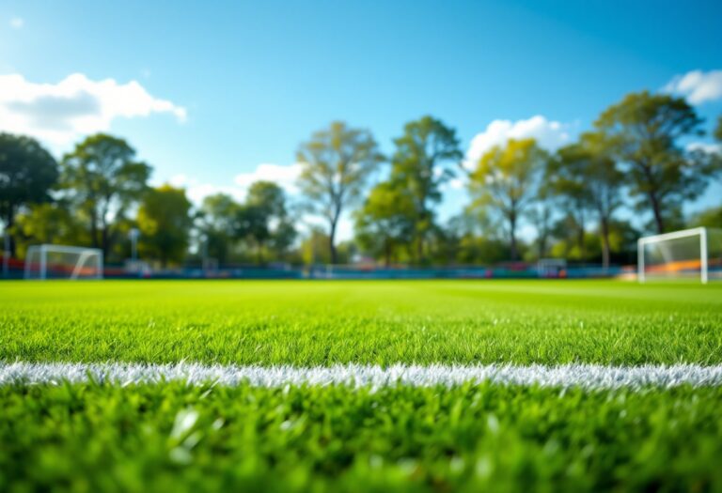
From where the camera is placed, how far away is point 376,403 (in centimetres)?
106

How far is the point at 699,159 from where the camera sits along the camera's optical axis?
89.5ft

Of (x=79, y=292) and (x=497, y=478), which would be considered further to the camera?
(x=79, y=292)

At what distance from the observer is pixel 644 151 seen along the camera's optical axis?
28500mm

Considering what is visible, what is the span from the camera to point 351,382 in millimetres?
1252

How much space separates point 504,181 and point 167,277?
108ft

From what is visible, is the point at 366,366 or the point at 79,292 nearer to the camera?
the point at 366,366

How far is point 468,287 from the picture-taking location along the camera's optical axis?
13547mm

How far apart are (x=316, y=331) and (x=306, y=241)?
198ft

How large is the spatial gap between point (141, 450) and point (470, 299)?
6.92m

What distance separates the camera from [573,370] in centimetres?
154

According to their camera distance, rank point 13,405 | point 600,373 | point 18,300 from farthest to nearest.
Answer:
point 18,300 > point 600,373 > point 13,405

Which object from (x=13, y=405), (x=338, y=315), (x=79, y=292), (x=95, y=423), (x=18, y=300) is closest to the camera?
(x=95, y=423)

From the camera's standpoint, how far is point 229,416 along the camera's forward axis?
3.10 ft

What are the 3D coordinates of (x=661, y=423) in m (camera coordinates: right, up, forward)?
(0.72, -0.43, 0.87)

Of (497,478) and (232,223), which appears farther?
(232,223)

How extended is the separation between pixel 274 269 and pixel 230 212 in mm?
15191

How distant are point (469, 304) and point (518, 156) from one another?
32354 millimetres

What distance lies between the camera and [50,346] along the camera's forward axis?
2.01m

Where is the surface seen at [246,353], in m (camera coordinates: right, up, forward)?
(-0.60, -0.56, 1.89)

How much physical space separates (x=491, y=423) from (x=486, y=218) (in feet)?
132

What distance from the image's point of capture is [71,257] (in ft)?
83.6

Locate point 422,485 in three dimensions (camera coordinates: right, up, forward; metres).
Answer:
(0.10, -0.40, 0.61)
